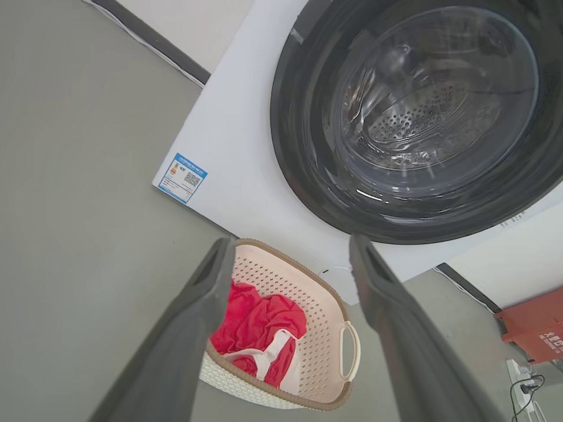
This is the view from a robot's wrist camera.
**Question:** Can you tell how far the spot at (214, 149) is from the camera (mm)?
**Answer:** The spot at (214, 149) sits about 531 millimeters away.

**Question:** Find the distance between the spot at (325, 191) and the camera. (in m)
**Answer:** Somewhere near 0.526 meters.

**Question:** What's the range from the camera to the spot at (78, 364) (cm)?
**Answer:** 41.5 centimeters, roughly.

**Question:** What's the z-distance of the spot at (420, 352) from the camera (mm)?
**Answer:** Its depth is about 61 millimeters.

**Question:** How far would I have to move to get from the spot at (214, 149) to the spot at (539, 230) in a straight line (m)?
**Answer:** It comes to 1.348 meters.

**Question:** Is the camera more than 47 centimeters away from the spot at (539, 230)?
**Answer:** Yes

